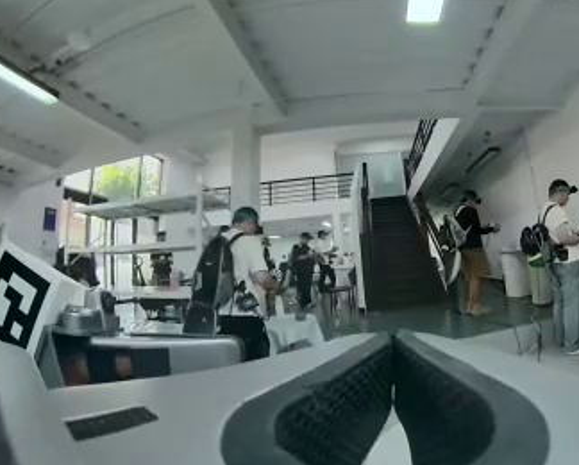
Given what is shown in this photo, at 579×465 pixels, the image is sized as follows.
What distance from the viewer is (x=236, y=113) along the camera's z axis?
3180 mm

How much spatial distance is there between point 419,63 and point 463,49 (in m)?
0.452

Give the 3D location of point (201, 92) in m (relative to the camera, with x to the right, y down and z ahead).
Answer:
(-1.037, -1.462, 2.857)

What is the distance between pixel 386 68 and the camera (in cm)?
222.4

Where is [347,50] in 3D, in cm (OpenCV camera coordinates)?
(41.1, -159.2, 206.2)

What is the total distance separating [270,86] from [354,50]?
0.923m

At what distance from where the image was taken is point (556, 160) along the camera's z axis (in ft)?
7.245

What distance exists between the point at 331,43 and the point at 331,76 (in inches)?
17.91

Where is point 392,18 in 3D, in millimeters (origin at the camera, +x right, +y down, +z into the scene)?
(667, -1651, 1613)

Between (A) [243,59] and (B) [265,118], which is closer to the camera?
(A) [243,59]

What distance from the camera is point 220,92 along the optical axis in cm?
285.1

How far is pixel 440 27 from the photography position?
1.576 metres

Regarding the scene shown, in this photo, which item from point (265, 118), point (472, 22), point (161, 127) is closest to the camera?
point (472, 22)

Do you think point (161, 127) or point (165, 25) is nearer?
point (165, 25)

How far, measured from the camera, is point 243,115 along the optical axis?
10.304ft

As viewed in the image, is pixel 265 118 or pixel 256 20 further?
pixel 265 118

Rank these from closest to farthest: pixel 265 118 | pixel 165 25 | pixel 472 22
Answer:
pixel 472 22 < pixel 165 25 < pixel 265 118

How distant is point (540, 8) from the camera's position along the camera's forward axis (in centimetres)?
103.8

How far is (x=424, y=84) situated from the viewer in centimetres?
237.6

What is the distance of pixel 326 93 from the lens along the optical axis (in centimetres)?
276.6

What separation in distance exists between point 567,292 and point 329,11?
316.4cm

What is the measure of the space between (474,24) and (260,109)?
7.909 ft

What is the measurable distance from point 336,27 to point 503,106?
2068 mm
